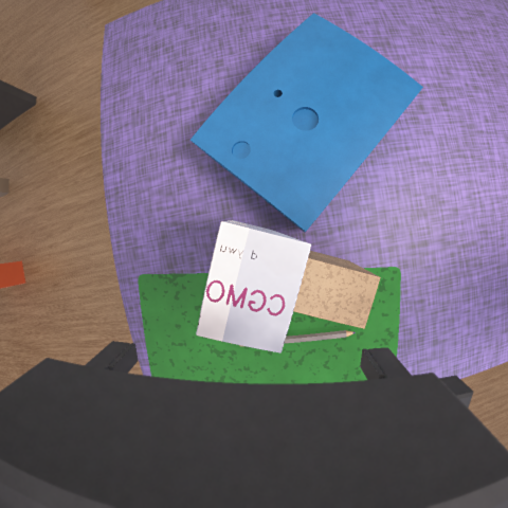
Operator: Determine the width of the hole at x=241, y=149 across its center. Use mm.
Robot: 18 mm
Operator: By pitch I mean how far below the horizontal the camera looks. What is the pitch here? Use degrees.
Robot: 81 degrees
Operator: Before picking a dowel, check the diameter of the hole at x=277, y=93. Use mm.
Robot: 9 mm
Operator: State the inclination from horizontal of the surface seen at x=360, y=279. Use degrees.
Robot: 1 degree
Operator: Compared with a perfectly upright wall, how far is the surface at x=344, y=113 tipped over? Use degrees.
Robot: 90 degrees
